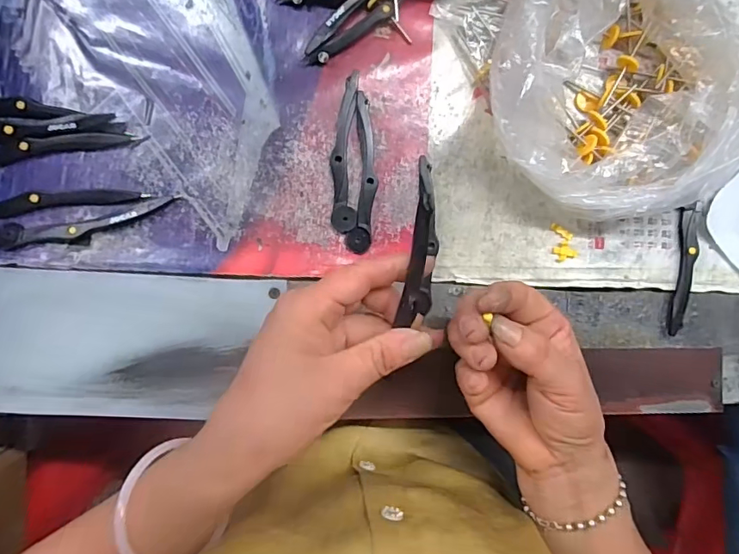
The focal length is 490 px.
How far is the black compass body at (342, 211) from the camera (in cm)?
34.9
